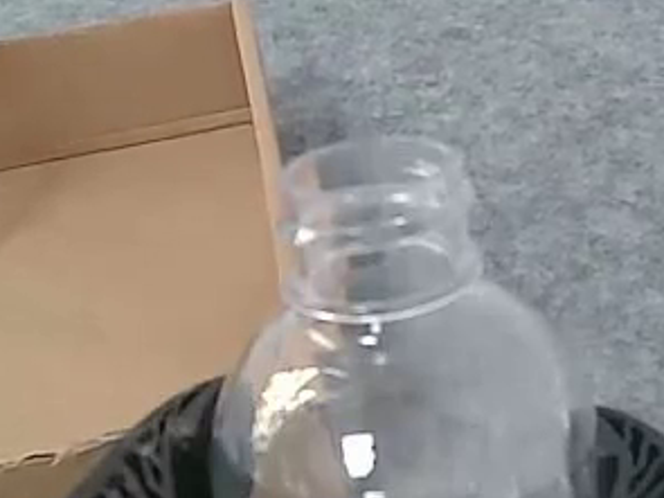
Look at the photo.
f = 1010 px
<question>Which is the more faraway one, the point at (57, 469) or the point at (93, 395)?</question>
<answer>The point at (93, 395), I'd say.</answer>
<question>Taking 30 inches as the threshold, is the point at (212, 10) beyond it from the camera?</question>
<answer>No</answer>
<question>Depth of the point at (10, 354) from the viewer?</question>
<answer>12.1 inches or so.</answer>
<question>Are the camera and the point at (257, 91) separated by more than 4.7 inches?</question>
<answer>Yes</answer>
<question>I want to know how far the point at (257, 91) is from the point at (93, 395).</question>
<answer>It comes to 3.8 inches.</answer>
